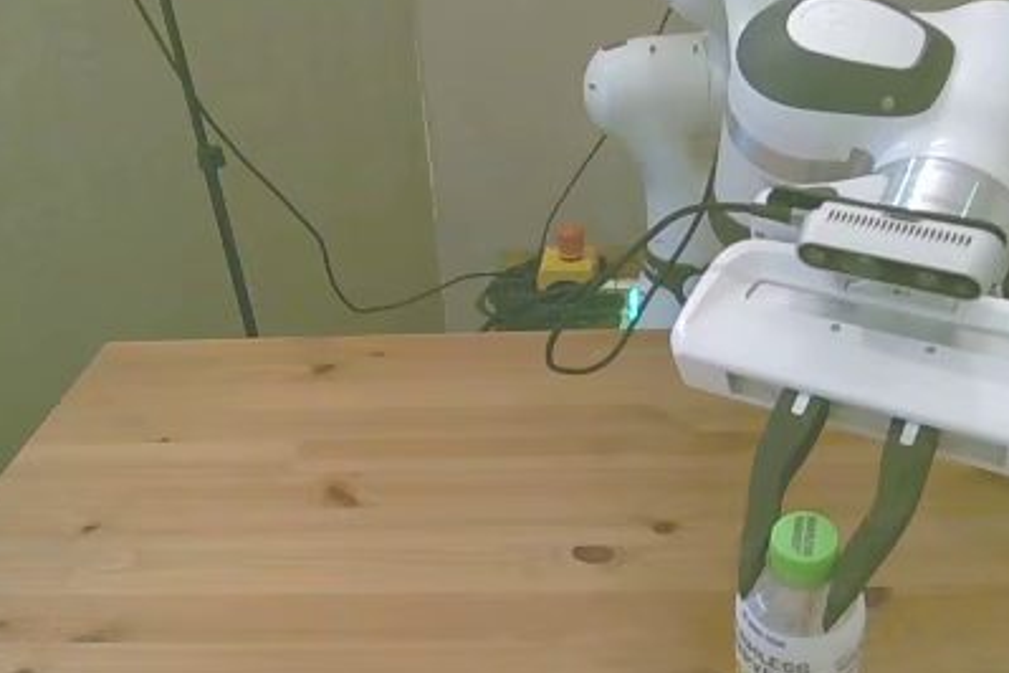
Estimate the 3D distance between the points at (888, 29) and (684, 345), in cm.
18.8
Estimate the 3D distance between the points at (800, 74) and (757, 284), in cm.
10.6
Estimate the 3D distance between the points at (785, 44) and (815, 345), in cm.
15.6
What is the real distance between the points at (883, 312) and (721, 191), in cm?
16.2
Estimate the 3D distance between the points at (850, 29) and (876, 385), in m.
0.187
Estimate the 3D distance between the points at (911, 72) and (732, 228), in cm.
15.1
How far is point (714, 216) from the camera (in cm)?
62.9
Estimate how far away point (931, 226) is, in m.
0.459
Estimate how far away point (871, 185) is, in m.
0.488
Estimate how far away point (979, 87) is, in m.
0.492
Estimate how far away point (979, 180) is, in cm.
46.8
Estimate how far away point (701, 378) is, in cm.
51.0
